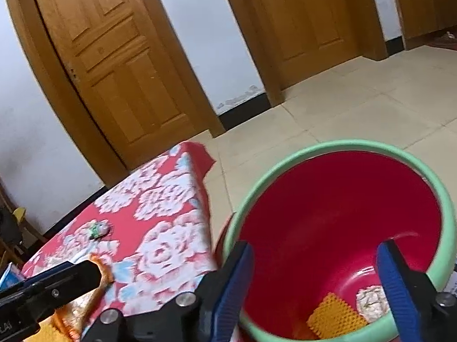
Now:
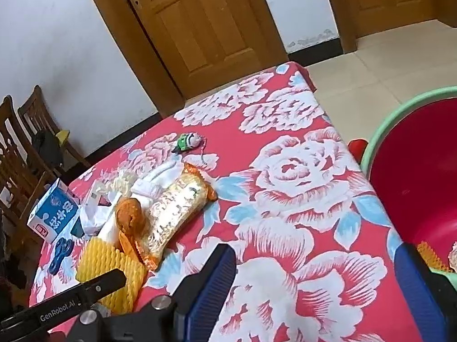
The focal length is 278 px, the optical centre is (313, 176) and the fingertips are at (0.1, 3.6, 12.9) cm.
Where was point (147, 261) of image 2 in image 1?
[72, 332]
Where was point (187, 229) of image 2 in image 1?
[96, 306]
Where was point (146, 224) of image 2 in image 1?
[68, 304]
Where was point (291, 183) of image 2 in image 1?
[159, 265]
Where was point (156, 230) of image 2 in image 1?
[74, 308]
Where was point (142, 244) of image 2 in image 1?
[67, 319]
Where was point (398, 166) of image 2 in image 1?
[277, 230]
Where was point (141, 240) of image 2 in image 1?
[66, 316]
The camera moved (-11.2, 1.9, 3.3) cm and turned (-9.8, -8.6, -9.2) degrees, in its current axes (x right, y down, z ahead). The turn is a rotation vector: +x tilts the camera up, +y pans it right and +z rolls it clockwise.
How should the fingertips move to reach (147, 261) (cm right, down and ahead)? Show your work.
Same point in image 1: (72, 332)
Lens distortion: too large to triangulate
Depth by eye ≈ 21.8 cm
Right of the camera ≈ -15.6 cm
Down from the camera ≈ 8.0 cm
From the fingertips = (right, down, depth) - fingertips = (-15.6, 8.0, 21.8) - (0.1, 3.6, 12.9) = (-15.7, 4.4, 8.9) cm
Between the fingers? no
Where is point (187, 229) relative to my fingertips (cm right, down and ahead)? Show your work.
Same point in image 1: (96, 306)
Lens distortion: too large to triangulate
Depth by eye ≈ 24.6 cm
Right of the camera ≈ -12.3 cm
Down from the camera ≈ 5.1 cm
From the fingertips = (right, down, depth) - fingertips = (-12.3, 5.1, 24.6) - (0.1, 3.6, 12.9) = (-12.4, 1.5, 11.7) cm
Between the fingers? no
